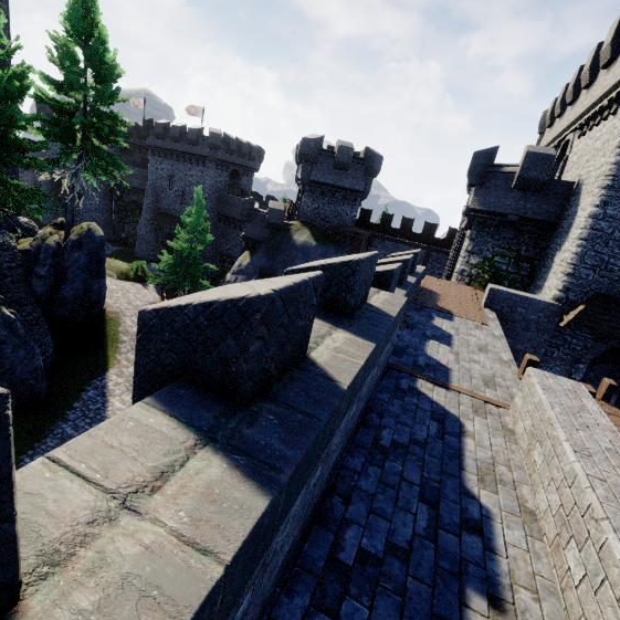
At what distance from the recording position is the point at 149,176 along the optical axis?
45588 mm

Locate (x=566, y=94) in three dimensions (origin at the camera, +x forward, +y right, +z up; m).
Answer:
(22.62, 16.48, 13.87)

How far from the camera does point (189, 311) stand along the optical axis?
2.92 m

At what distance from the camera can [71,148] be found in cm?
1891

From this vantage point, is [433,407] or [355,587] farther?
[433,407]

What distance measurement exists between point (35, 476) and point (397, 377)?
22.6 feet

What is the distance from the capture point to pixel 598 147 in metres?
16.0

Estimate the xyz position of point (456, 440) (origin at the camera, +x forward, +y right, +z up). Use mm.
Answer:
(6097, 2507, -2220)

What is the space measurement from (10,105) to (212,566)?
62.5ft

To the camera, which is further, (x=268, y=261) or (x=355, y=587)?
(x=268, y=261)

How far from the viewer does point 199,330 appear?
2928mm

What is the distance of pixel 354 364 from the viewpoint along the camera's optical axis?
4.12 metres

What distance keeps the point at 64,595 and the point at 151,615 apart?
14.8 inches

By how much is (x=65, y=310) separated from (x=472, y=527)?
80.1ft

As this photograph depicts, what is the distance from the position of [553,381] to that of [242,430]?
6475 mm

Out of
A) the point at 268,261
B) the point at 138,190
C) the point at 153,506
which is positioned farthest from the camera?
the point at 138,190

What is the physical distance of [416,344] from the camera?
10122mm

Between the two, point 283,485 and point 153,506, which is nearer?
point 153,506

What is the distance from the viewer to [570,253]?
1529 cm

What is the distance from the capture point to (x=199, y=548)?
1783mm

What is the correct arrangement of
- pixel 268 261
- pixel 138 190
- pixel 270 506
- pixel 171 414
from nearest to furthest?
1. pixel 270 506
2. pixel 171 414
3. pixel 268 261
4. pixel 138 190

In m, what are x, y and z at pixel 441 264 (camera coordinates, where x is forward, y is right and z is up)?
(30.82, 11.44, 3.97)

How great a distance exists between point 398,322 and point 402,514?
12.3 ft
